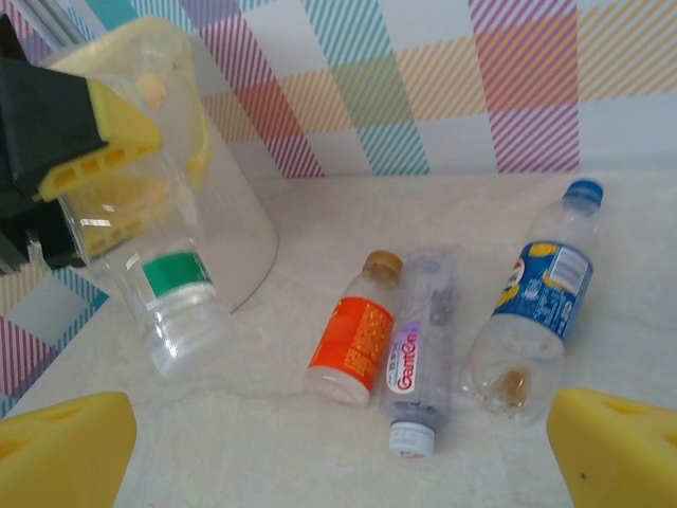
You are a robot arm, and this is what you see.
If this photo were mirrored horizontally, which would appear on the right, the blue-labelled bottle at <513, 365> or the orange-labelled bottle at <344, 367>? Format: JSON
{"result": "the orange-labelled bottle"}
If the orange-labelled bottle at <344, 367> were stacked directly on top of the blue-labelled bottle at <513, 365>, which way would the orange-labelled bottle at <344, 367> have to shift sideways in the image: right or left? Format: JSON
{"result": "right"}
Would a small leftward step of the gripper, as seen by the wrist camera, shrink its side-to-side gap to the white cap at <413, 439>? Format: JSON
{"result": "no"}
